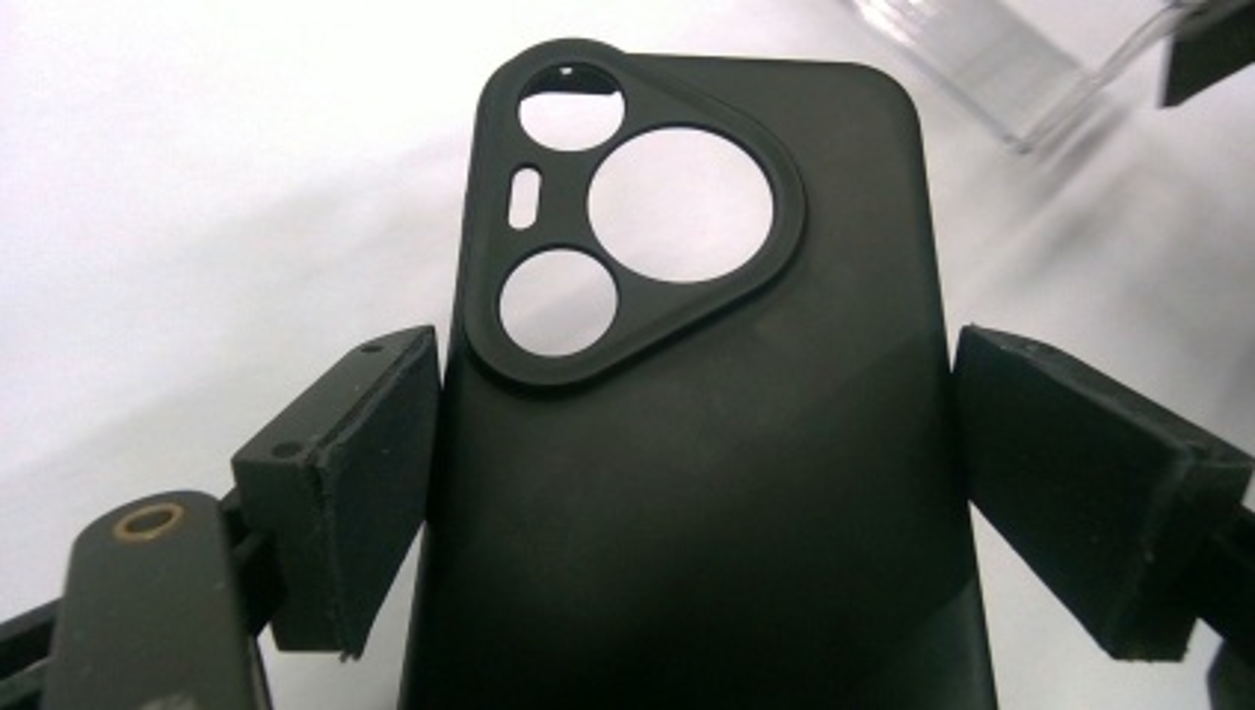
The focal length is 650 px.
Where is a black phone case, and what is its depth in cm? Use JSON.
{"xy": [700, 536], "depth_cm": 8.4}
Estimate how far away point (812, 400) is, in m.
0.089
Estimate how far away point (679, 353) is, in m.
0.091
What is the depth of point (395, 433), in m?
0.077
